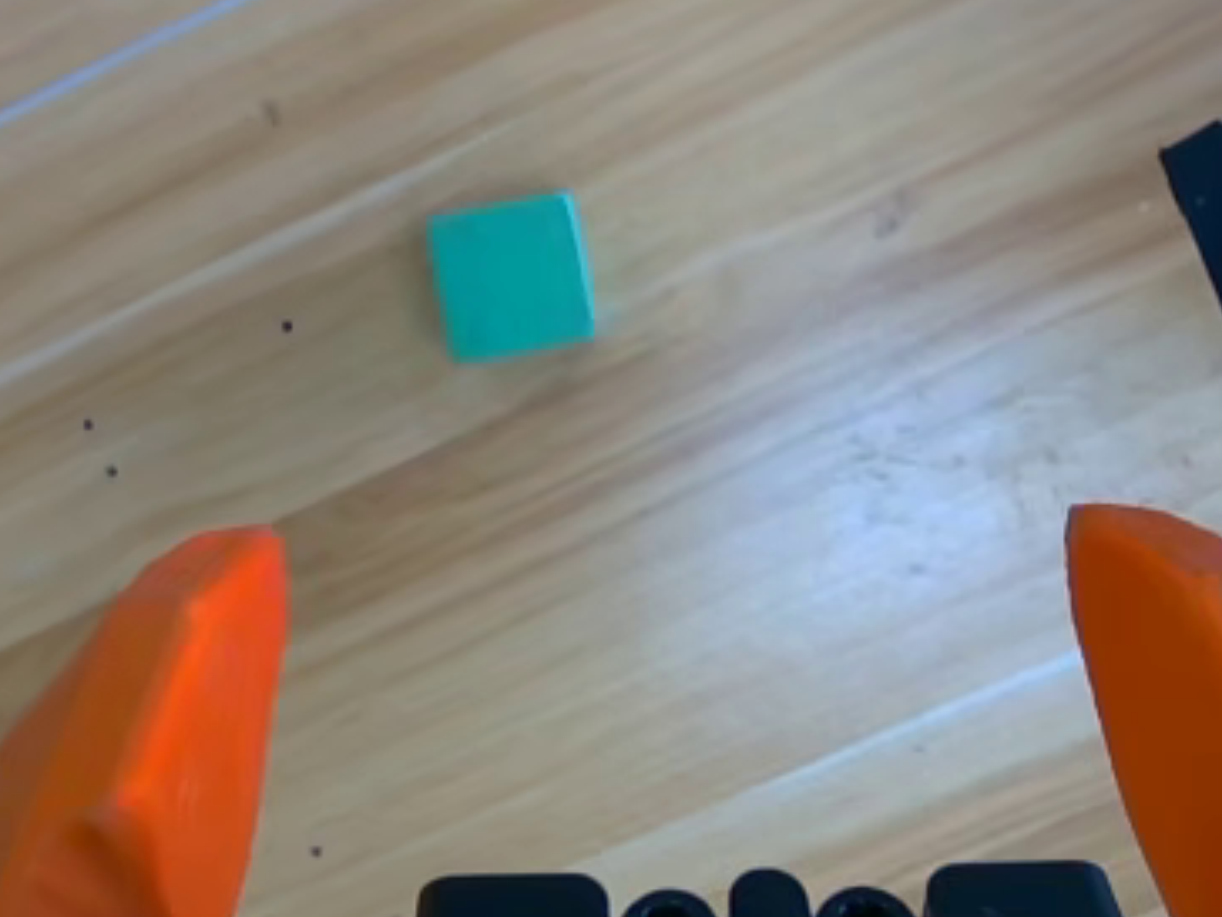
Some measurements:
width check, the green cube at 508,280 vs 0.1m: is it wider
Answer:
No
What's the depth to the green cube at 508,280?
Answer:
The green cube at 508,280 sits about 0.354m away.
